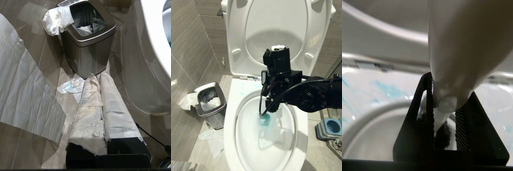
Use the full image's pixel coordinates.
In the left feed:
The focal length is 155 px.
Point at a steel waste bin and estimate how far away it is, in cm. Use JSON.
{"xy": [87, 47], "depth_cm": 56.8}
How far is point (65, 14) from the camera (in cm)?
55.8
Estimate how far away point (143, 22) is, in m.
0.429
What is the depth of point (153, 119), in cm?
72.3
